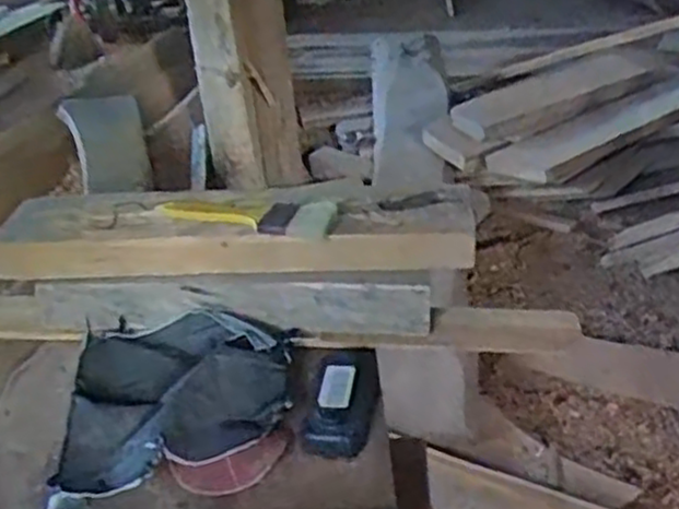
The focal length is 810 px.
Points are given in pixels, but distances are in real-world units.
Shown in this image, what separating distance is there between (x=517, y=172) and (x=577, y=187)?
0.177 meters

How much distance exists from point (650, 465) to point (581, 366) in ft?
0.956

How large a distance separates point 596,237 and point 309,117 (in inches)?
41.68

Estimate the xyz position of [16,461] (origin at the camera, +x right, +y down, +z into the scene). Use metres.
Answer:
(-0.257, 0.165, 0.659)

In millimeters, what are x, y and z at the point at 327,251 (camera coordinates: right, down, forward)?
(-11, -3, 748)

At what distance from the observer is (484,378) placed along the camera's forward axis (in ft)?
5.582

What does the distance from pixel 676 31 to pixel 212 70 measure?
4.973 feet

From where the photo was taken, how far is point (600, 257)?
2002 millimetres

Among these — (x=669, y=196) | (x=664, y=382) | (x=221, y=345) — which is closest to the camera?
(x=221, y=345)

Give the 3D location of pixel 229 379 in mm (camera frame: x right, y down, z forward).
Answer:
(-91, 103, 677)

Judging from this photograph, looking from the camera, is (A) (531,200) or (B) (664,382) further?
(A) (531,200)

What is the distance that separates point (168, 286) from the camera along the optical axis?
0.769 metres

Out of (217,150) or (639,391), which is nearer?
(639,391)

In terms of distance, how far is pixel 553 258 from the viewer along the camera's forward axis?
206.4cm

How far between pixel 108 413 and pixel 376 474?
0.758 feet

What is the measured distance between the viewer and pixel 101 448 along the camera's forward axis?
2.149 feet

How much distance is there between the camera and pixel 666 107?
2.328m

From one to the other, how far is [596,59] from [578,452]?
1439mm

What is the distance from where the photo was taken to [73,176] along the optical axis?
2.320 meters

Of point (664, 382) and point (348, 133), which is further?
point (348, 133)

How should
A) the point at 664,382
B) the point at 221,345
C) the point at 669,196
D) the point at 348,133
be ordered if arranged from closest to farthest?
the point at 221,345
the point at 664,382
the point at 669,196
the point at 348,133

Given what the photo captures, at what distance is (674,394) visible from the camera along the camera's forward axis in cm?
162.9

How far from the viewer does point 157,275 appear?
76.8cm
